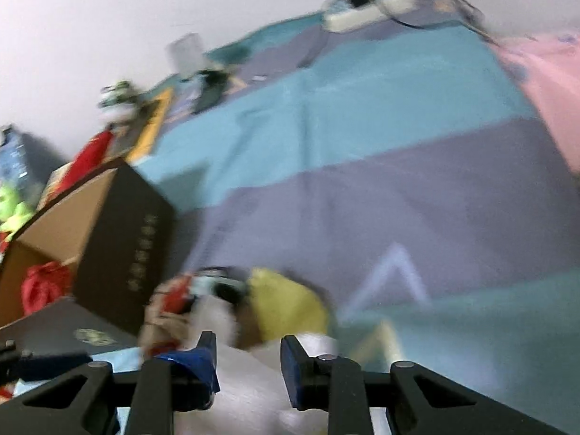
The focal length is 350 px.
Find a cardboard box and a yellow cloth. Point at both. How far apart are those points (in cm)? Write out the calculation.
Cardboard box: at (108, 229), depth ≈ 33.7 cm
Yellow cloth: at (287, 308), depth ≈ 24.9 cm
Gap across the image ≈ 18.3 cm
Depth gap = 33.7 - 24.9 = 8.8 cm
Total distance = √(gap across the image² + depth gap²) = √(18.3² + 8.8²) = 20.3 cm
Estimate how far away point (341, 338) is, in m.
0.247
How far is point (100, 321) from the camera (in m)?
0.304
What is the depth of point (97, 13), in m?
0.555
